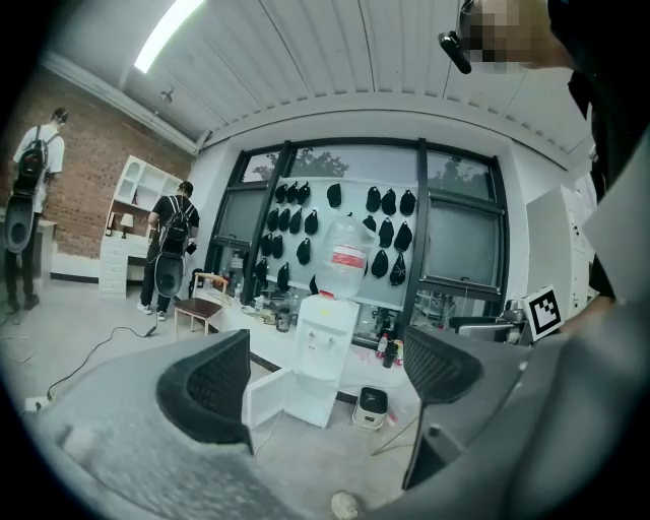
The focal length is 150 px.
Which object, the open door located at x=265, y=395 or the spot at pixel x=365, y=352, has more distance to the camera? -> The spot at pixel x=365, y=352
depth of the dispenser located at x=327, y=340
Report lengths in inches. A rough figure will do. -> 29 inches
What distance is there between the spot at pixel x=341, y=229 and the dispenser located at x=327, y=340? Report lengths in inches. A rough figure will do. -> 24 inches
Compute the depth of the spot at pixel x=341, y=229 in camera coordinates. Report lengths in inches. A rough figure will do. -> 33 inches
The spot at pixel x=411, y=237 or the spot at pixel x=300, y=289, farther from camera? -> The spot at pixel x=300, y=289
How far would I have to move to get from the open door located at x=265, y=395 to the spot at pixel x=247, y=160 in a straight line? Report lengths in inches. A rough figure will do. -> 119 inches
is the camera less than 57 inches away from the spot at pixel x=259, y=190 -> No
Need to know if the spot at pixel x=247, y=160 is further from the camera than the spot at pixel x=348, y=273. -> Yes
